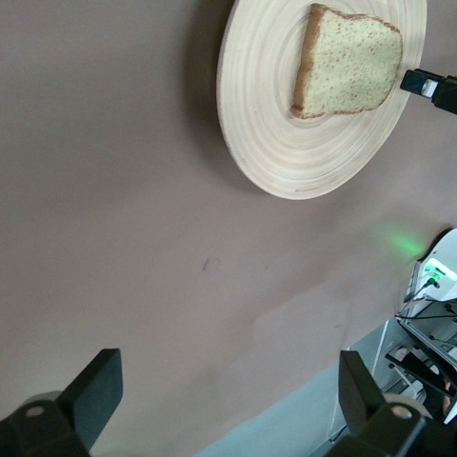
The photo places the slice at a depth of 0.417 m.
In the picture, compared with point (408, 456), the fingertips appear higher.
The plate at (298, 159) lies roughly 0.348 m from the fingertips.
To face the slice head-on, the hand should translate 0.123 m right and 0.245 m up.
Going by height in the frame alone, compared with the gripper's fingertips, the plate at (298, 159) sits higher.
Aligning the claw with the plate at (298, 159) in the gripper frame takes 0.067 m right and 0.128 m up.
